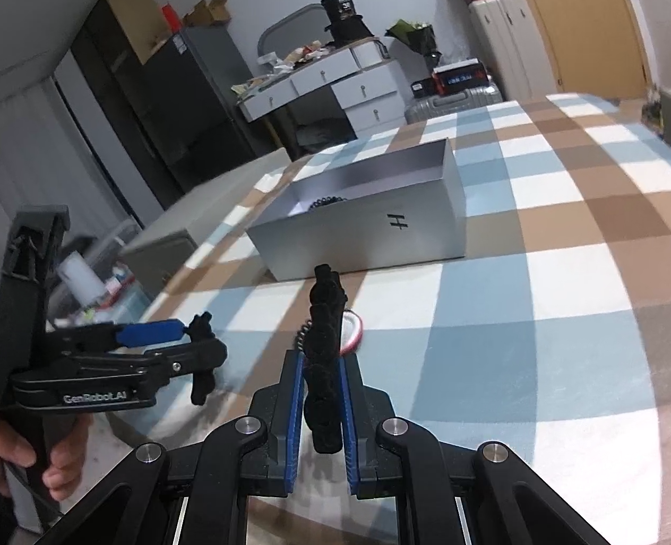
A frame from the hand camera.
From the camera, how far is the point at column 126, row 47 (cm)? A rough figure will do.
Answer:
170 cm
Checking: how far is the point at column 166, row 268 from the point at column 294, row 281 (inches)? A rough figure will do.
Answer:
19 in
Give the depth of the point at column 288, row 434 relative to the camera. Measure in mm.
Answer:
73 mm
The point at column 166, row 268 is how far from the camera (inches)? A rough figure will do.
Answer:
26 in
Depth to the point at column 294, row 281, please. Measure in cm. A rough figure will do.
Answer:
31 cm
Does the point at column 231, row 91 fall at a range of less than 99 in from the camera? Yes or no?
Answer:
yes
